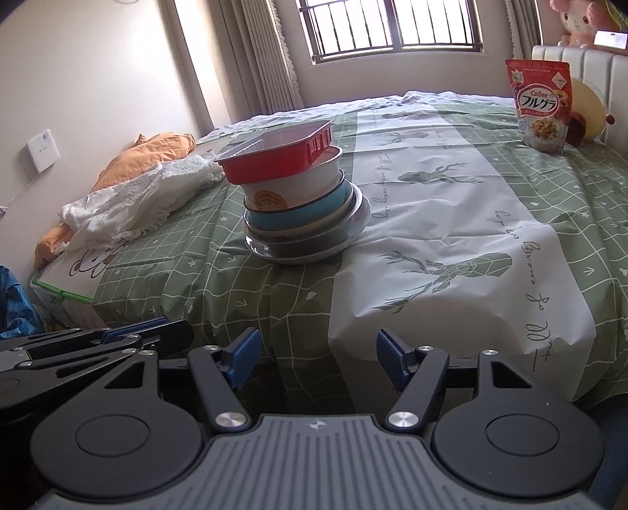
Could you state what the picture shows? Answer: The picture shows a bed with a pile of stacked dishes and a red food package on it, viewed from behind a dark mechanical gripper.
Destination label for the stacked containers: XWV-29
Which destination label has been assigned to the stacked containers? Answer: XWV-29
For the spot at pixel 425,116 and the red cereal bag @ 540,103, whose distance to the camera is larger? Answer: The spot at pixel 425,116
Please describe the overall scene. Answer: The scene shows a bedroom in which a bed is covered with green checked and white patterned fabric. A stack of containers topped by a red tray stands on the bed, with a red food bag and plush toys farther back. A barred window is visible behind the bed, and dark gripper parts with blue tips occupy the foreground.
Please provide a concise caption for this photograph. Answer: A stack of bowls and trays rests on a bed before a robotic gripper.
